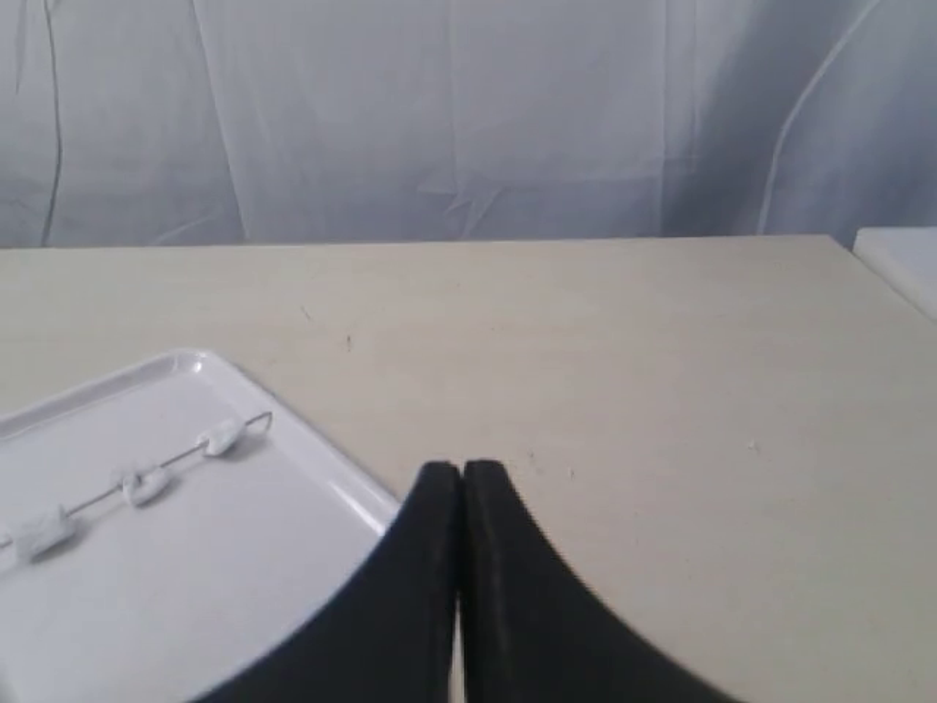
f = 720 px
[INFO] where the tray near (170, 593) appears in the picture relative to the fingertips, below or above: below
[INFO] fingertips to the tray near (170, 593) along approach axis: 17.5 cm
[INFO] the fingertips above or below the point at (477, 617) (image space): above
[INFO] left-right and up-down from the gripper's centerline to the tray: 13.6 cm to the left; 16.7 cm down
